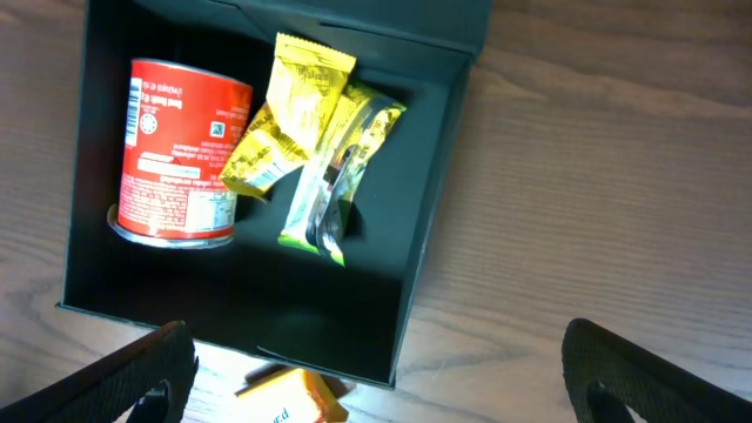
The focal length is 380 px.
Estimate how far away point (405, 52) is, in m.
0.198
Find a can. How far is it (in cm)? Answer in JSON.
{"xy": [189, 103], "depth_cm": 20.3}
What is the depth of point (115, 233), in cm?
24.0
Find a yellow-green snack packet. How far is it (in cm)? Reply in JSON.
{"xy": [367, 113], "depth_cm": 23.0}
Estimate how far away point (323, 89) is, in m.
0.226
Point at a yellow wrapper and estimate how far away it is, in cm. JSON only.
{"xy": [311, 69], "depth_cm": 21.7}
